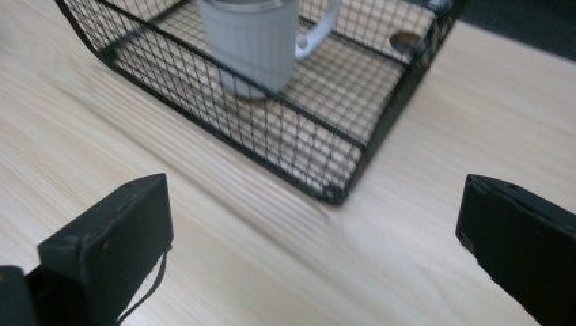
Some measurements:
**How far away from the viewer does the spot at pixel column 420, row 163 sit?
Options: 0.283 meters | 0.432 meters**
0.283 meters

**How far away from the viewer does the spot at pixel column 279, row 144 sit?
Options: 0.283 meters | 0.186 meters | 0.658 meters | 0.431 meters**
0.283 meters

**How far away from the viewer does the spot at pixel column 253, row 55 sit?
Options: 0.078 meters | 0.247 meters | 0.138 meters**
0.247 meters

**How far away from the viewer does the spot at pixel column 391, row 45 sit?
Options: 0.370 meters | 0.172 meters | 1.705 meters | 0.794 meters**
0.370 meters

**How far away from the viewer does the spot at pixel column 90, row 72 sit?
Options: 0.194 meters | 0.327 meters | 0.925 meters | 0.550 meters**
0.327 meters

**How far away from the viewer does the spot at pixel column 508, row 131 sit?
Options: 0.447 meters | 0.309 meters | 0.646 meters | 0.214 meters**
0.309 meters

